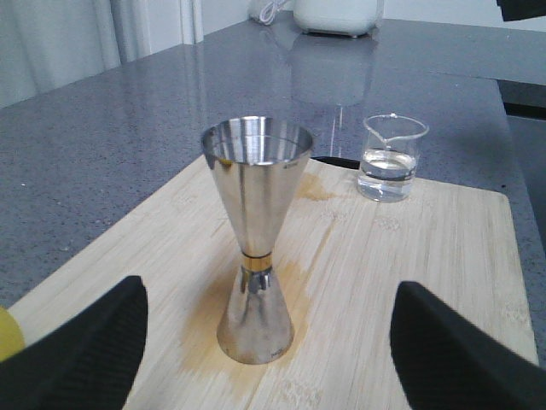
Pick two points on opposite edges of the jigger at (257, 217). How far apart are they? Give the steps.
Actual size ≈ 12.3 cm
Opposite edges: (257, 116), (257, 364)
Size in the image = 364 - 116 = 248 px
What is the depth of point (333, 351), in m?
0.220
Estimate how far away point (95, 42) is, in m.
0.681
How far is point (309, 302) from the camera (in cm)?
25.0
